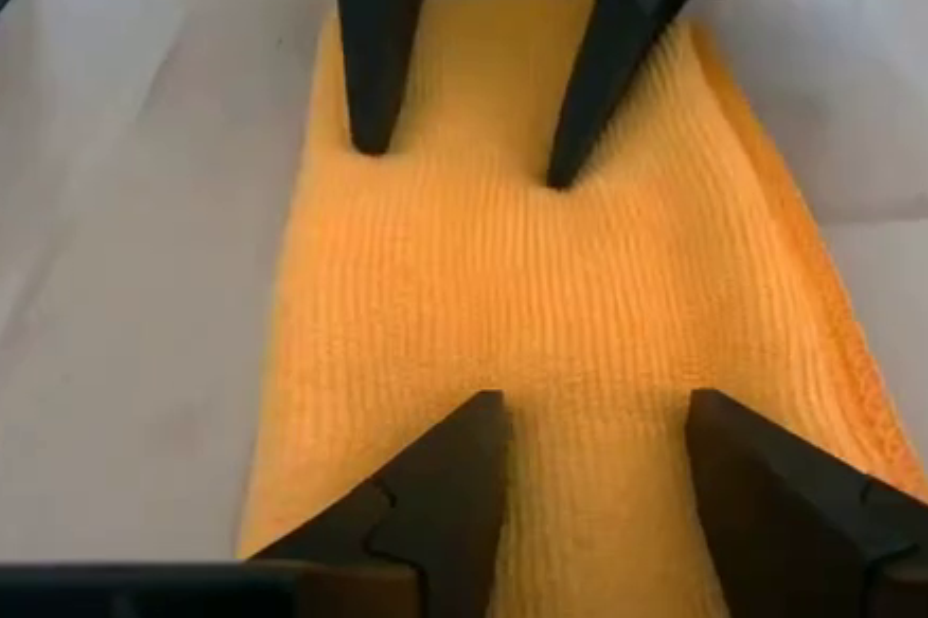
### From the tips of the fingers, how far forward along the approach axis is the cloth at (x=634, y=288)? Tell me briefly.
It's 21 millimetres.

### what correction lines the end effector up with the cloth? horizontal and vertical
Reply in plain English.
6 millimetres to the right and 14 millimetres up to line up with the cloth.

